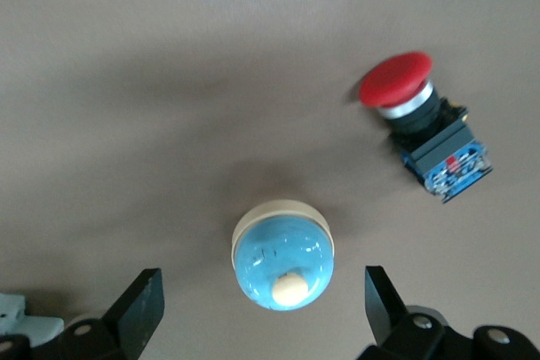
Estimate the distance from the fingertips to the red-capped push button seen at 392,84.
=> 4.3 in.
